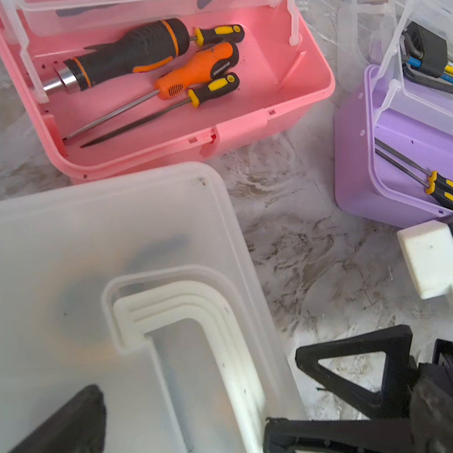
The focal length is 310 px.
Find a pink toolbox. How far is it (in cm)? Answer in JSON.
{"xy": [41, 31], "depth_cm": 20.5}
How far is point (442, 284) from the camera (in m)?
0.13
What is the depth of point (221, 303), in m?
0.15
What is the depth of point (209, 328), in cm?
14.7
